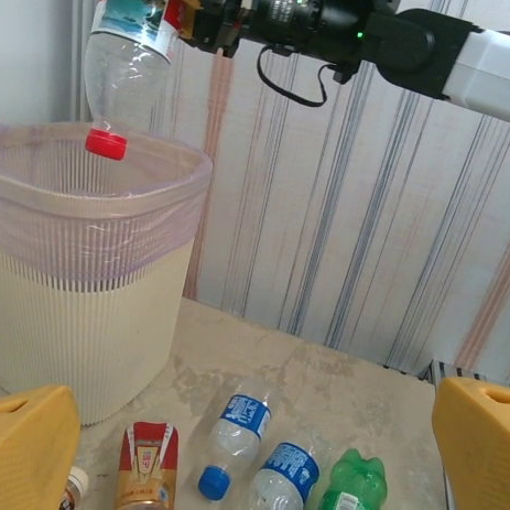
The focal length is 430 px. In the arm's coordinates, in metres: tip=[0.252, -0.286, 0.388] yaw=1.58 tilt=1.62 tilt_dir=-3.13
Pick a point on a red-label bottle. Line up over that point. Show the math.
Red-label bottle: pixel (126, 78)
Going straight down, the gripper lands: below the picture
Offset right in the picture ≈ -0.105 m
Offset up in the picture ≈ 0.286 m
Picture right, in the arm's axes = (cos(yaw), sin(yaw)) = (cos(1.58), sin(1.58)) = (-0.009, 1.000)
Picture up, in the arm's axes = (-sin(yaw), cos(yaw)) = (-1.000, -0.009)
Move = offset right × picture right + offset up × picture up = -0.105 × (-0.009, 1.000) + 0.286 × (-1.000, -0.009) = (-0.285, -0.108) m
Target = tip + move = (0.252, -0.286) + (-0.285, -0.108) = (-0.033, -0.394) m
Distance to move = √((-0.285)² + (-0.108)²) = 0.305 m
Lined up before the move (within 0.02 m)? 0.305 ≥ 0.02, so no
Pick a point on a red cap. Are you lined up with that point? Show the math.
Red cap: pixel (106, 144)
Going straight down, the gripper lands: below the picture
Offset right in the picture ≈ -0.116 m
Offset up in the picture ≈ 0.278 m
Picture right, in the arm's axes = (cos(yaw), sin(yaw)) = (cos(1.58), sin(1.58)) = (-0.009, 1.000)
Picture up, in the arm's axes = (-sin(yaw), cos(yaw)) = (-1.000, -0.009)
Move = offset right × picture right + offset up × picture up = -0.116 × (-0.009, 1.000) + 0.278 × (-1.000, -0.009) = (-0.277, -0.119) m
Target = tip + move = (0.252, -0.286) + (-0.277, -0.119) = (-0.025, -0.405) m
Distance to move = √((-0.277)² + (-0.119)²) = 0.301 m
Lined up (within 0.02 m)? 0.301 ≥ 0.02, so no
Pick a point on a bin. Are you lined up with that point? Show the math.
Bin: pixel (65, 313)
Going straight down, the gripper lands: below the picture
Offset right in the picture ≈ -0.155 m
Offset up in the picture ≈ 0.290 m
Picture right, in the arm's axes = (cos(yaw), sin(yaw)) = (cos(1.58), sin(1.58)) = (-0.009, 1.000)
Picture up, in the arm's axes = (-sin(yaw), cos(yaw)) = (-1.000, -0.009)
Move = offset right × picture right + offset up × picture up = -0.155 × (-0.009, 1.000) + 0.290 × (-1.000, -0.009) = (-0.289, -0.158) m
Target = tip + move = (0.252, -0.286) + (-0.289, -0.158) = (-0.037, -0.444) m
Distance to move = √((-0.289)² + (-0.158)²) = 0.329 m
Lined up (within 0.02 m)? 0.329 ≥ 0.02, so no
